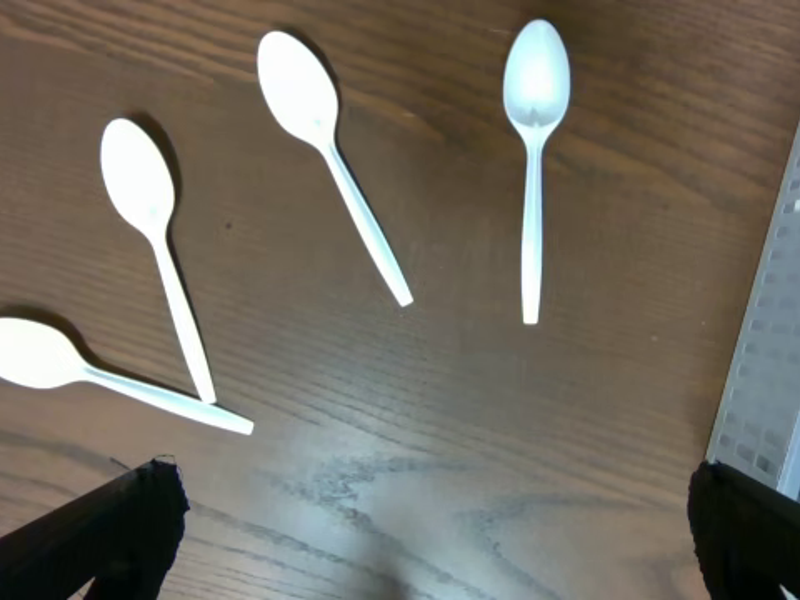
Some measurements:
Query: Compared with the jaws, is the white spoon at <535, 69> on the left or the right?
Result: right
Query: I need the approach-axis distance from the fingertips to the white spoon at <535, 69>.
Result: 25.6 cm
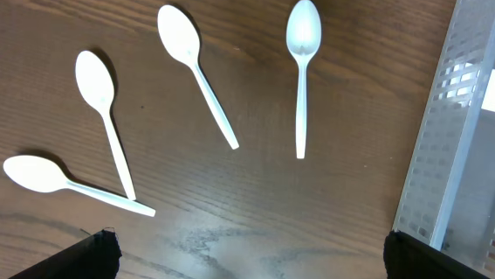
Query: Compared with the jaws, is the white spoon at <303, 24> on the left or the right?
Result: right
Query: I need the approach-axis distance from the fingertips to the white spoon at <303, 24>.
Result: 25.7 cm
